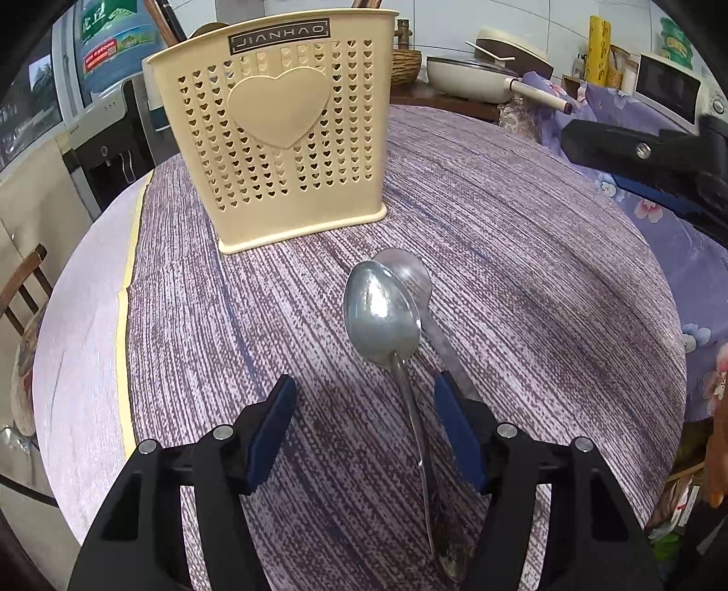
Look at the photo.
camera-to-point at 264,393 distance: 0.12 metres
far object the point at 371,242 vs the point at 450,365: The point at 371,242
distance camera to the cream holder near 282,137: 0.13 metres
sensor-to-point at 219,443 distance: 0.06 metres
the point at 264,393 distance from the cream holder near 282,137: 0.14 metres
